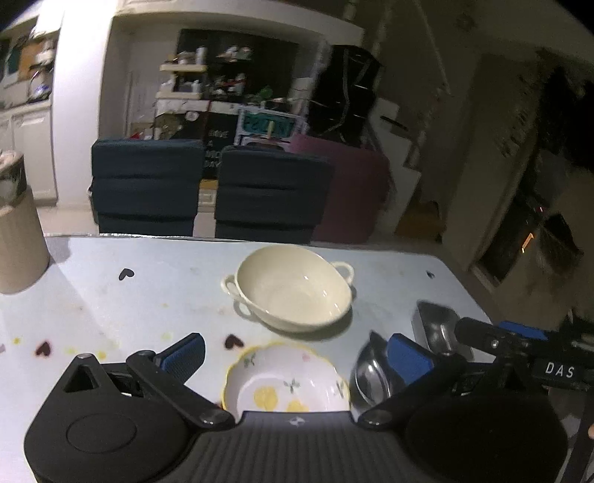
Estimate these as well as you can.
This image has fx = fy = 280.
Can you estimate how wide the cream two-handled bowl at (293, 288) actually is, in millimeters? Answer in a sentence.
The width of the cream two-handled bowl at (293, 288) is 185 mm.

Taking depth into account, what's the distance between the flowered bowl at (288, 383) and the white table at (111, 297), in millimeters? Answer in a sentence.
The flowered bowl at (288, 383) and the white table are 303 mm apart.

